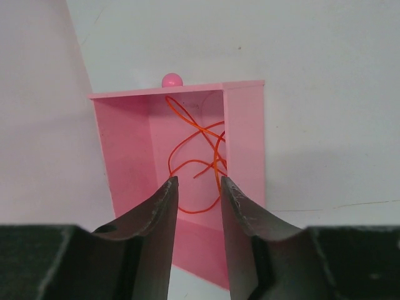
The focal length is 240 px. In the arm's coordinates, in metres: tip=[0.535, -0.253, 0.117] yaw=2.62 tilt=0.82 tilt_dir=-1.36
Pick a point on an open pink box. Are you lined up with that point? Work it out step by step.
Open pink box: pixel (244, 143)
Going straight down, the gripper lands at: (237, 158)
Offset right in the picture ≈ 0.003 m
Offset up in the picture ≈ 0.011 m
Picture right, in the arm's axes = (cos(yaw), sin(yaw)) = (cos(2.62), sin(2.62)) = (-0.867, 0.498)
Picture up, in the arm's axes = (-sin(yaw), cos(yaw)) = (-0.498, -0.867)
Move = offset right · picture right + offset up · picture up = 0.003 · (-0.867, 0.498) + 0.011 · (-0.498, -0.867) = (-0.008, -0.008) m
Target = tip + move = (0.535, -0.253) + (-0.008, -0.008) = (0.527, -0.261) m
Distance to move = √((-0.008)² + (-0.008)²) = 0.011 m
Lined up (within 0.02 m)? 0.011 < 0.02, so yes
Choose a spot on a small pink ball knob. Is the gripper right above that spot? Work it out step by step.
Small pink ball knob: pixel (172, 80)
Going straight down, the gripper lands at: (237, 158)
Offset right in the picture ≈ -0.070 m
Offset up in the picture ≈ 0.058 m
Picture right, in the arm's axes = (cos(yaw), sin(yaw)) = (cos(2.62), sin(2.62)) = (-0.867, 0.498)
Picture up, in the arm's axes = (-sin(yaw), cos(yaw)) = (-0.498, -0.867)
Move = offset right · picture right + offset up · picture up = -0.070 · (-0.867, 0.498) + 0.058 · (-0.498, -0.867) = (0.032, -0.085) m
Target = tip + move = (0.535, -0.253) + (0.032, -0.085) = (0.567, -0.338) m
Distance to move = √(0.032² + (-0.085)²) = 0.091 m
Lined up (within 0.02 m)? 0.091 ≥ 0.02, so no
